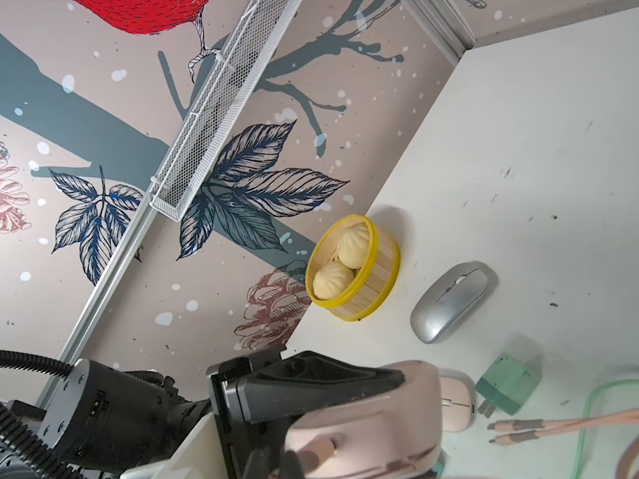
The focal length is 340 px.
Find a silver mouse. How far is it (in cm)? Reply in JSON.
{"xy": [461, 287], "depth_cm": 42.4}
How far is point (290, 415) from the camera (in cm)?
17.8
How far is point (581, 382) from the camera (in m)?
0.312
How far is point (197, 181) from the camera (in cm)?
53.5
